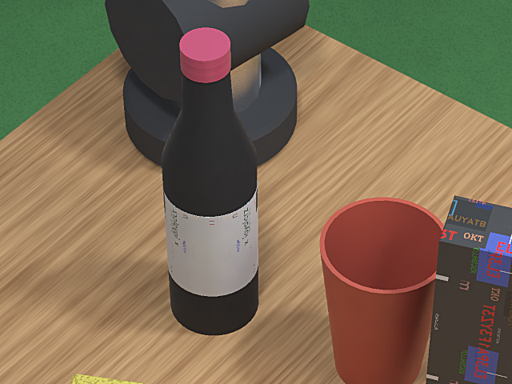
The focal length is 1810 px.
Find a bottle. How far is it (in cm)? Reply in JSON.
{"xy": [210, 196], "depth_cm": 111.7}
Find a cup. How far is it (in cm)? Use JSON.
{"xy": [380, 260], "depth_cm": 117.1}
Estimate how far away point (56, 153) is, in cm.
133.6
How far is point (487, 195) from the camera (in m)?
1.302
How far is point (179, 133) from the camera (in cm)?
110.7
